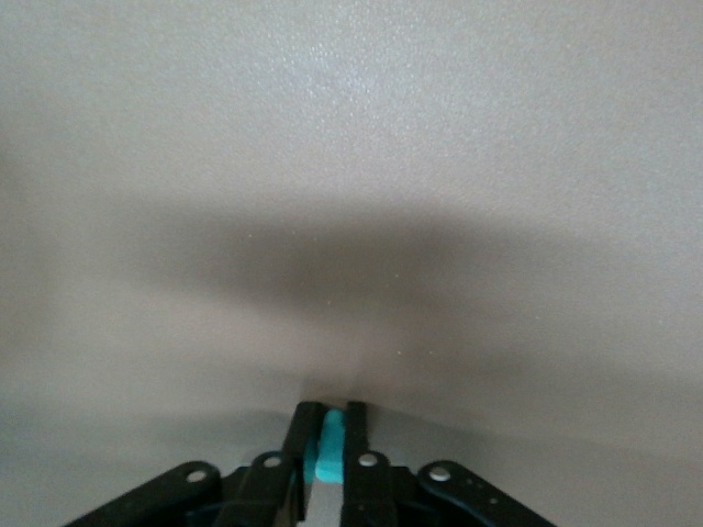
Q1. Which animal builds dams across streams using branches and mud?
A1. The beaver builds dams from branches and mud.

Q2. What is the true 3D distance from the surface at (8, 329) to the surface at (178, 203)? [mm]
A2. 81 mm

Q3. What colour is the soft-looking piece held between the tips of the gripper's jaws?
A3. It is teal.

Q4. Checking: how far is the surface at (64, 21) from my camera right now? [mm]
A4. 127 mm

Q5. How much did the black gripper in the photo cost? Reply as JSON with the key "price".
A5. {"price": "can't tell from the photo"}

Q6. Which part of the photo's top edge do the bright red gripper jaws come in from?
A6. None; they're black and at the bottom.

Q7. What's the camera depth reading for the spot @ (330, 456)? [mm]
A7. 142 mm

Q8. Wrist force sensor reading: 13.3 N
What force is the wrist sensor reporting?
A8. The wrist sensor is reporting 13.3 N.

